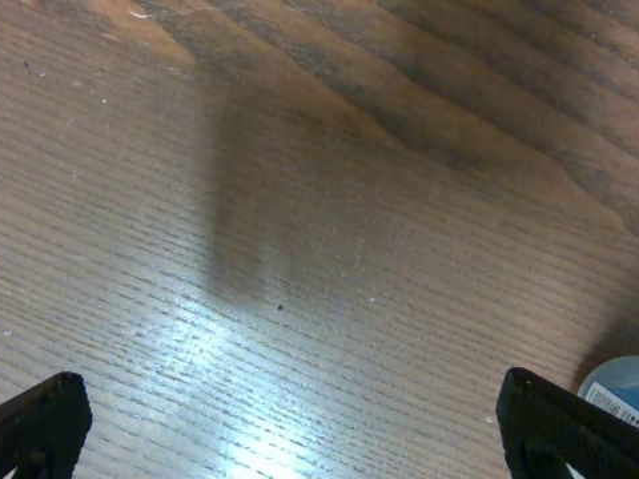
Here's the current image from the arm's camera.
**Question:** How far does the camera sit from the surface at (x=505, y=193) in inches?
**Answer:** ~6 in

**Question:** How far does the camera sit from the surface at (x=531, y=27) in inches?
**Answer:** ~6 in

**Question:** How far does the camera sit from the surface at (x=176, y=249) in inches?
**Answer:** ~6 in

